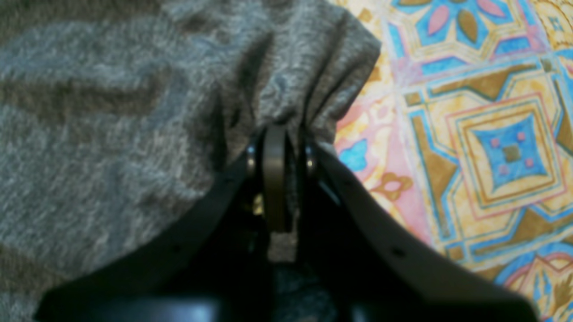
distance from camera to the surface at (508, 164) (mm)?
About 118 millimetres.
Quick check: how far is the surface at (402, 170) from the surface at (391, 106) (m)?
About 0.032 metres.
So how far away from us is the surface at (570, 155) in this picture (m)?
About 0.118 metres.
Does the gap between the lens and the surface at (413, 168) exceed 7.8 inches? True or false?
False.
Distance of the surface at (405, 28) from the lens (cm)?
About 12.6 centimetres.
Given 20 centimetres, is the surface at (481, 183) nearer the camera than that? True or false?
True.
